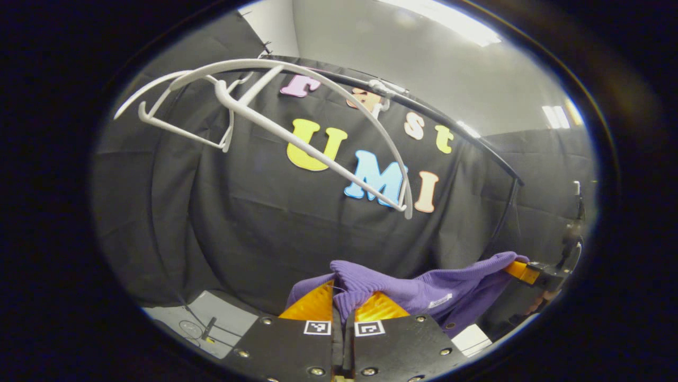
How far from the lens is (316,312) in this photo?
0.079 metres

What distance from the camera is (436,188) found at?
1.094 m

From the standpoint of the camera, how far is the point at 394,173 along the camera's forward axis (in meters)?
1.014

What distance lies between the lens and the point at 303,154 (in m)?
0.914

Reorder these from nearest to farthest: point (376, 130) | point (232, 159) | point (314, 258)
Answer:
point (232, 159) → point (314, 258) → point (376, 130)

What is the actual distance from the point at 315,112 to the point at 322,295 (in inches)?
41.69

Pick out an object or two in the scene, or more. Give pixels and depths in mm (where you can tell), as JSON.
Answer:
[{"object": "white hanger", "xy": [280, 132]}, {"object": "black rail", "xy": [451, 125], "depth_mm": 242}, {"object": "purple garment", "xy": [424, 289]}]

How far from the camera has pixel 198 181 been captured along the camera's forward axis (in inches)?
27.28

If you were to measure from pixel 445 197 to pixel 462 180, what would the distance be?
226mm

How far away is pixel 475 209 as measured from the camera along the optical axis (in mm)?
876

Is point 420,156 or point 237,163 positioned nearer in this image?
point 237,163

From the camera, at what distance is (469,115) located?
2.220 metres

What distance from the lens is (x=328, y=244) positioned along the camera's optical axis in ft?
3.021

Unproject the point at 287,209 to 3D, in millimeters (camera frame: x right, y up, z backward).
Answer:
(-284, -98, -877)

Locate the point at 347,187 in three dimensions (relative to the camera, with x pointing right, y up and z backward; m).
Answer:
(0.041, 0.037, -0.959)

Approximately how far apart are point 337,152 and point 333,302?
94.4cm

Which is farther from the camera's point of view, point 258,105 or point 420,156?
point 420,156

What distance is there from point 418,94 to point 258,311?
4.053 metres
